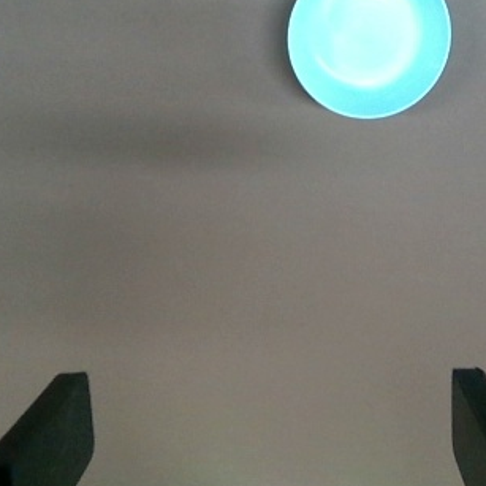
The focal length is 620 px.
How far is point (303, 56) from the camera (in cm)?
46.5
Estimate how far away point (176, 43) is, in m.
0.483
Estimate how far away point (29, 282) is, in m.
0.548
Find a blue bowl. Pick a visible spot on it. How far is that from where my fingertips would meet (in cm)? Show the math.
Where the fingertips would meet: at (272, 380), depth ≈ 16.4 cm
Blue bowl: at (369, 19), depth ≈ 47.2 cm
Ahead = object depth - fingertip depth = 47.2 - 16.4 = 30.8 cm
Right of the fingertips ≈ 5.5 cm
Down from the fingertips ≈ -16.6 cm
Straight-line distance = √(ahead² + right² + down²) = √(30.8² + 5.5² + (-16.6)²) = 35.4 cm
